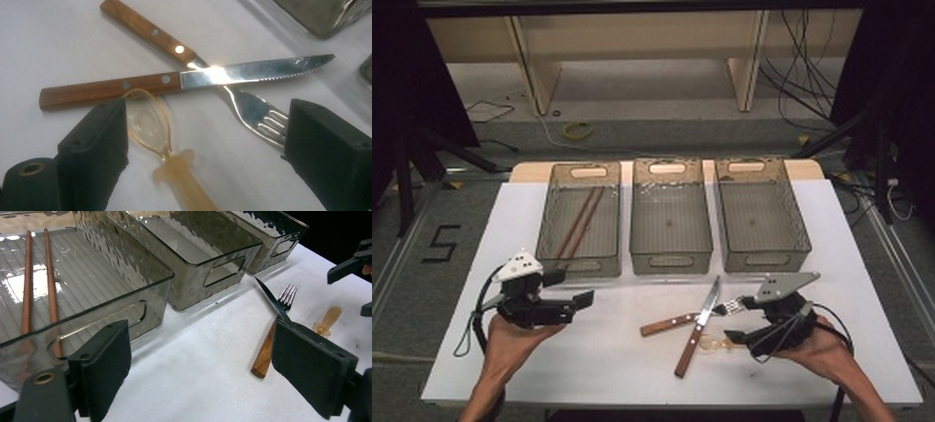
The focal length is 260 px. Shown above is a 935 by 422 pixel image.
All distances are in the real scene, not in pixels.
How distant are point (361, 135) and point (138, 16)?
17.6cm

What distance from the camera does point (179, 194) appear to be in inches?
6.07

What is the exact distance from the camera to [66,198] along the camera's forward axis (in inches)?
2.72

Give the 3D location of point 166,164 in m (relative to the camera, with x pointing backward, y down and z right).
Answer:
(-0.152, 0.035, -0.012)

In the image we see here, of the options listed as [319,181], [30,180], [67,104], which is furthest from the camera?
[67,104]

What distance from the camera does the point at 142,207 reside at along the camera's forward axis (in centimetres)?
15.2

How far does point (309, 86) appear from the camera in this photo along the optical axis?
0.181m

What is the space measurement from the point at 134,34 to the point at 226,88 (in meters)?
0.088

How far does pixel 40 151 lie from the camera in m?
0.168

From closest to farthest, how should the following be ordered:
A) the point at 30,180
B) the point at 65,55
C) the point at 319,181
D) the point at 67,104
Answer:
the point at 30,180 < the point at 319,181 < the point at 67,104 < the point at 65,55

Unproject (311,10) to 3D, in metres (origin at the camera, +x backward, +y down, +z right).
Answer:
(-0.186, -0.070, 0.092)

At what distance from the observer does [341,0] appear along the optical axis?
16.4 centimetres

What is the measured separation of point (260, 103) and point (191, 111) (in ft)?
0.157

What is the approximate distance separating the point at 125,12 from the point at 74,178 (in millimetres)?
170

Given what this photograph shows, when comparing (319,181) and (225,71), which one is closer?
(319,181)

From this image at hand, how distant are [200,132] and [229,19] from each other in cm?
10.2

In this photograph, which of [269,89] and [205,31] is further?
[205,31]

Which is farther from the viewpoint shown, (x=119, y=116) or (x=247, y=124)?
(x=247, y=124)

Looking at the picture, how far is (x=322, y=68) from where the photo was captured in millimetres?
187

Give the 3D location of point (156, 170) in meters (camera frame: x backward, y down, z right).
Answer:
(-0.153, 0.039, -0.018)

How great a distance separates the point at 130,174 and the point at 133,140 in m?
0.021

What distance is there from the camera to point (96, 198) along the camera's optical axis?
7.1 cm

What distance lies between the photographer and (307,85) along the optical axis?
0.182 metres
